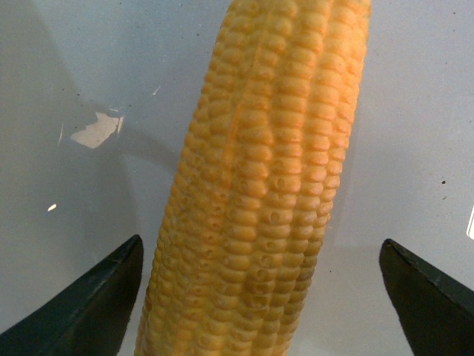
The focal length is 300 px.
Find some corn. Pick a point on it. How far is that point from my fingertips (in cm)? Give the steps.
Where the fingertips would meet: pixel (260, 247), depth ≈ 10.0 cm
Corn: pixel (247, 211), depth ≈ 6.9 cm
Forward = object depth − fingertip depth = 6.9 − 10.0 = -3.1 cm
Right of the fingertips ≈ -0.5 cm
Down from the fingertips ≈ -1.5 cm
Straight-line distance = √(forward² + right² + down²) = √((-3.1)² + (-0.5)² + (-1.5)²) = 3.5 cm
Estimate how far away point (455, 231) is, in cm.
11.8
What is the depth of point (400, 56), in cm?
10.6
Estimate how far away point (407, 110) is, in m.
0.110
